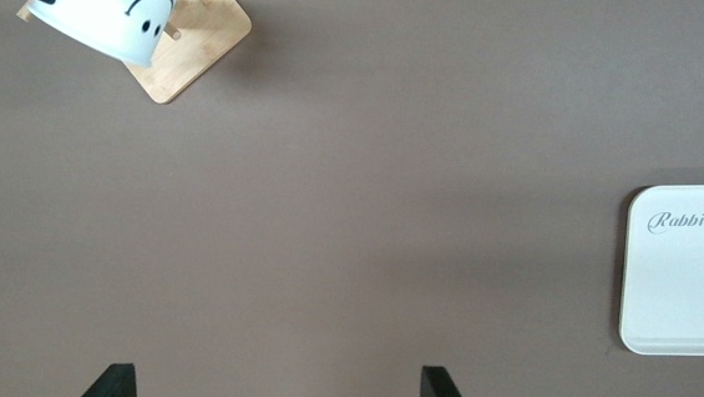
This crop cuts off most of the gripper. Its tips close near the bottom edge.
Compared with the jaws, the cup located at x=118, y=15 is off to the left.
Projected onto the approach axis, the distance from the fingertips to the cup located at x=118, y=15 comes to 0.177 meters.
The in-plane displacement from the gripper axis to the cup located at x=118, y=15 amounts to 0.119 meters left and 0.178 meters up.
